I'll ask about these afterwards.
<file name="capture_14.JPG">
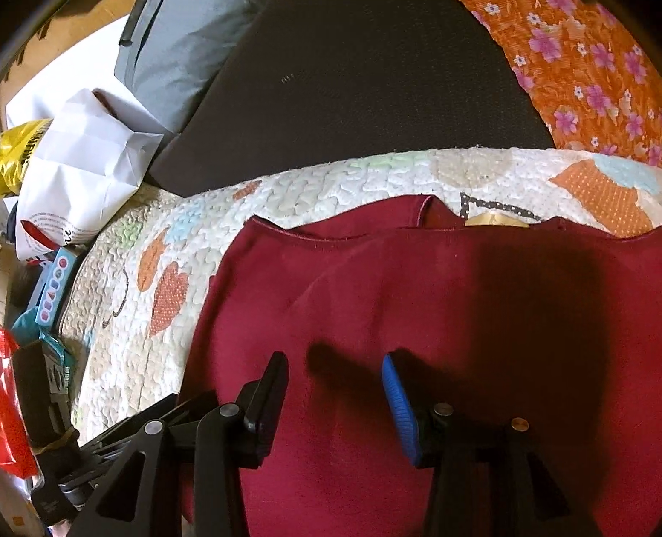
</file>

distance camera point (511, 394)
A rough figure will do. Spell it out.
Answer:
Eight centimetres
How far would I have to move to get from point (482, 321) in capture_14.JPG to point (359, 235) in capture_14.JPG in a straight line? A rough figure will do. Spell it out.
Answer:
Eight centimetres
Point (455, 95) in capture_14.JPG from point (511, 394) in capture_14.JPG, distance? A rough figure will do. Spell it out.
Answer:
Twenty-three centimetres
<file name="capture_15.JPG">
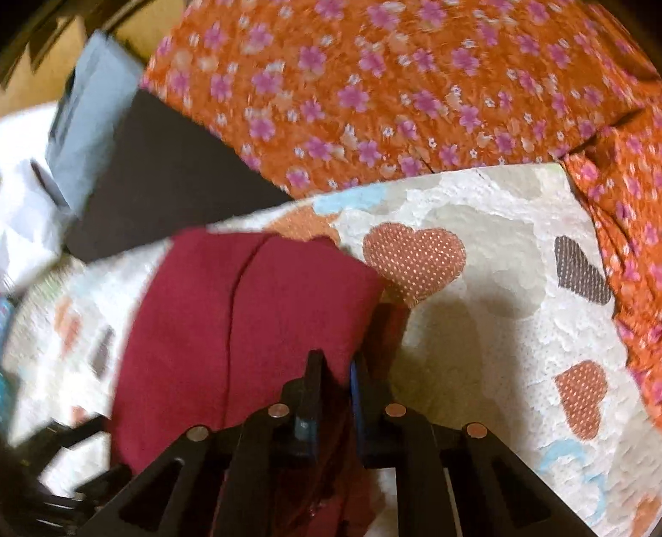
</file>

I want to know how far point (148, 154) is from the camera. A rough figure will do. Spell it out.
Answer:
Twenty-eight centimetres
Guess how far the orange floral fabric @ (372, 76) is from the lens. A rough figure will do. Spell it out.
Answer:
Twenty-two centimetres
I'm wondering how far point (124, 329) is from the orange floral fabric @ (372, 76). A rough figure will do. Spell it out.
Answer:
Forty-one centimetres
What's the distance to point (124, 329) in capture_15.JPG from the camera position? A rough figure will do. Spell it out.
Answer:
Twenty-five centimetres
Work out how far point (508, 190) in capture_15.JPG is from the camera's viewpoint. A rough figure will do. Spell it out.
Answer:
Twenty-four centimetres
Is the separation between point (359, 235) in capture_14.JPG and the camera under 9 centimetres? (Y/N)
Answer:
N
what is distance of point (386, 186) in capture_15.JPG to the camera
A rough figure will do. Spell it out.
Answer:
Twenty-nine centimetres
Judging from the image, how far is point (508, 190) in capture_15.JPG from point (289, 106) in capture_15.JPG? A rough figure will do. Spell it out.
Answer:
Twenty-seven centimetres
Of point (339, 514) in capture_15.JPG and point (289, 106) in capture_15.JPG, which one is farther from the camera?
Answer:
Point (289, 106) in capture_15.JPG
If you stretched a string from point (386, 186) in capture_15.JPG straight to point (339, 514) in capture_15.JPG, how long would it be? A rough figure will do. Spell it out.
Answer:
Thirty-one centimetres
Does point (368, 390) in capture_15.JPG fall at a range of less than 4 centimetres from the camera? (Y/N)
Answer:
N
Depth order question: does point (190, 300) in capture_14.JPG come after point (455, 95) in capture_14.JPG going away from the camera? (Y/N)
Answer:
Y
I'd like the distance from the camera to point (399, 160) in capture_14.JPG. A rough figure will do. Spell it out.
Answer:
Twenty-one centimetres
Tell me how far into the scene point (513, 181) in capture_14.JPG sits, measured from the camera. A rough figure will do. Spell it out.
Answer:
Fourteen centimetres
